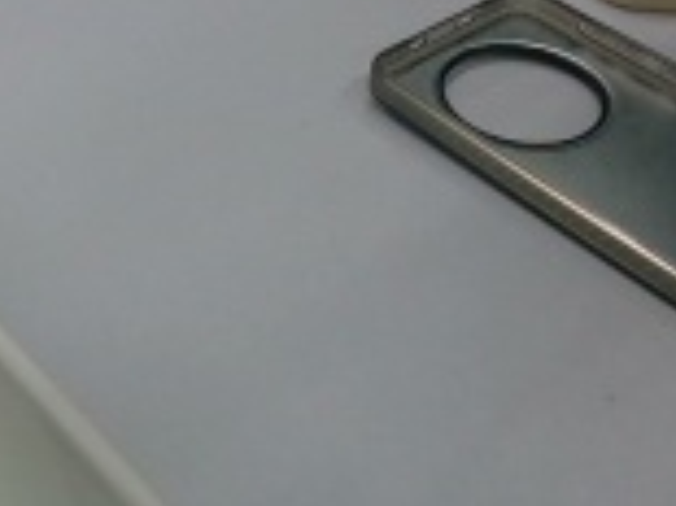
Along the viewing direction, how far away is the spot at pixel <119, 399> in cm?
=> 22
Who's closer to the camera, the spot at pixel <290, 2> or the spot at pixel <355, 351>?
=> spot at pixel <355, 351>
Is the spot at pixel <211, 364> nearer the camera than the spot at pixel <324, 71> is?
=> yes
What's the distance from my viewpoint to the spot at pixel <542, 63> in cm?
=> 34
distance from the spot at pixel <146, 202> to the spot at pixel <355, 351> in cm?
=> 8
Range to the spot at pixel <146, 202> in cm?
=> 27
